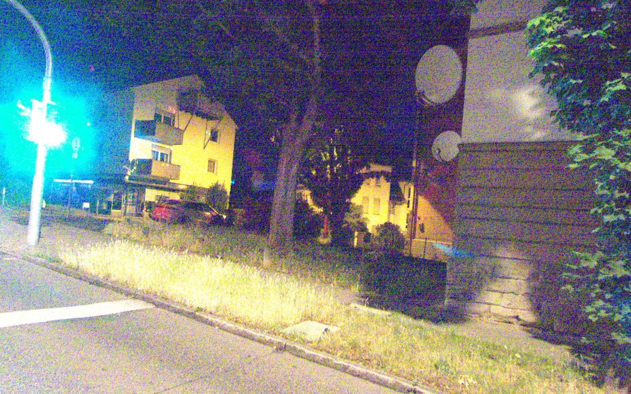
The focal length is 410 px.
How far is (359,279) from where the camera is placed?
30.9 ft

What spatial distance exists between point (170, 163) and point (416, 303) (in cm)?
2855

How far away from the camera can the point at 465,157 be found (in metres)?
7.37

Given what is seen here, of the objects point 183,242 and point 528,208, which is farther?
point 183,242

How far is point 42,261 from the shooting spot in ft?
24.3

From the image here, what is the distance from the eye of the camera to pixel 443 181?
2072 centimetres

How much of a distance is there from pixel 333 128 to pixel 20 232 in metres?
9.53

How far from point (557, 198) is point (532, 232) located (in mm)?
639

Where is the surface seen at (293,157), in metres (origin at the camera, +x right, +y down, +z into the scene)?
(-0.64, -1.10, 12.03)

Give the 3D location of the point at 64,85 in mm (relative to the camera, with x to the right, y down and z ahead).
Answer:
(-22077, -9387, 35898)

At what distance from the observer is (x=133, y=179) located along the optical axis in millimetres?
33866

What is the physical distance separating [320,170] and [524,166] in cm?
1490

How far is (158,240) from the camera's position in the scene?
1206 centimetres

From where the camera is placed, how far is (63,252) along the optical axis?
783 centimetres

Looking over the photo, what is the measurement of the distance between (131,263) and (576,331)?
748cm

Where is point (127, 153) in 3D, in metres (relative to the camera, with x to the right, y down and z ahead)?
(-13.60, -3.04, 29.31)

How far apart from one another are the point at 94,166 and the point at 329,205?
18899 millimetres

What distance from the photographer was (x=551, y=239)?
21.5 feet

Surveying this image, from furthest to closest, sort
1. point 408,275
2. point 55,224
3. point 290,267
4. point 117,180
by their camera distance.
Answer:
point 117,180 > point 55,224 > point 408,275 > point 290,267

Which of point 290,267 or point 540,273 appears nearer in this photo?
point 540,273

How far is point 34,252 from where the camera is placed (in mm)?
8280

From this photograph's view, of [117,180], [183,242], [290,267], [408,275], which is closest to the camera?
[290,267]

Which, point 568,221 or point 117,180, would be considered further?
point 117,180
